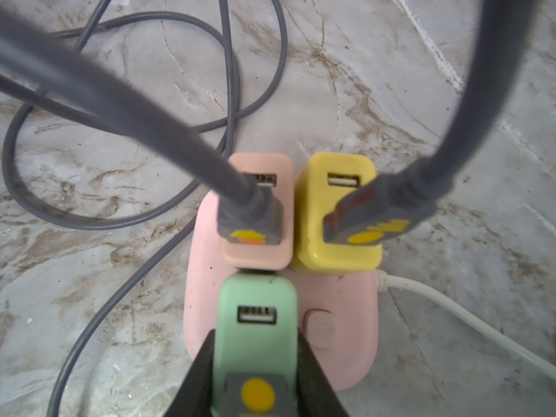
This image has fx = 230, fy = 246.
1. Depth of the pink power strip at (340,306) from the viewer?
The pink power strip at (340,306) sits about 0.108 m away.
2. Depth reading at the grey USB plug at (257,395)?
I'd estimate 0.062 m.
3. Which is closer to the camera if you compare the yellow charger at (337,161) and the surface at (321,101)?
The yellow charger at (337,161) is the nearer one.
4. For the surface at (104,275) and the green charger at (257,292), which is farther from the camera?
Farther: the surface at (104,275)
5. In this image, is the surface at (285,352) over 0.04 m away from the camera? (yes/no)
Yes
